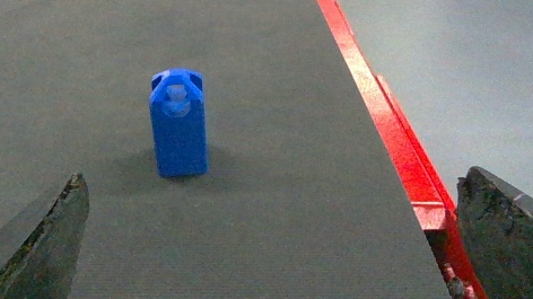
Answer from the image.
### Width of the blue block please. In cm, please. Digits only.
4.5

